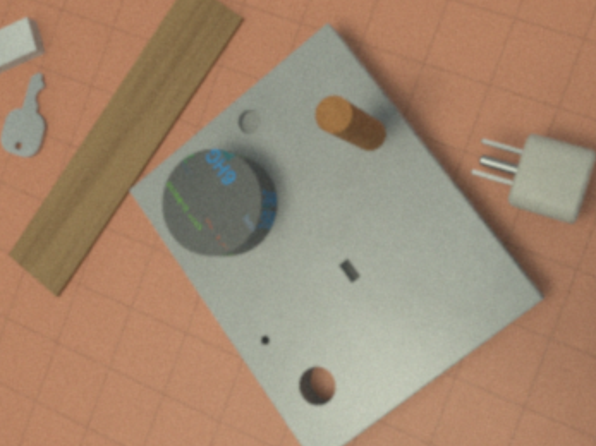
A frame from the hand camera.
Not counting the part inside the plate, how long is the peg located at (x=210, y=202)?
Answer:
Approximately 0.02 meters.
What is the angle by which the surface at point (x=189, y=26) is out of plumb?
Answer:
Approximately 90 degrees.
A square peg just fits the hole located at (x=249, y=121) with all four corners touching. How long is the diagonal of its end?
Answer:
Approximately 0.01 meters.
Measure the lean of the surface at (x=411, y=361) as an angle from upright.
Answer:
Approximately 90 degrees.
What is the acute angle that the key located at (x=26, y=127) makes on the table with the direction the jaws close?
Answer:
Approximately 74 degrees.
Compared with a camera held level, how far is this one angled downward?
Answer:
Approximately 72 degrees.
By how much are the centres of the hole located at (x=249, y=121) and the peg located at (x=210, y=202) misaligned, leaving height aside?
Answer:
Approximately 0.04 meters.
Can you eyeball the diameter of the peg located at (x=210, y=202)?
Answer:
Approximately 0.04 meters.
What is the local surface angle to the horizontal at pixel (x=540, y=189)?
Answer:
Approximately 1 degree.
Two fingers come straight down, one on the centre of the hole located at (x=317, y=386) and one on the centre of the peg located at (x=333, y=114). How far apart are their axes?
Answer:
Approximately 0.11 meters.
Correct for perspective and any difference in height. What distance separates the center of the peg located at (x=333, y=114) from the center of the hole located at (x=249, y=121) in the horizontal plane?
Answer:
Approximately 0.05 meters.
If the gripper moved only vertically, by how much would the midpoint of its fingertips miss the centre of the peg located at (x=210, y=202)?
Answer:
Approximately 0.12 meters.
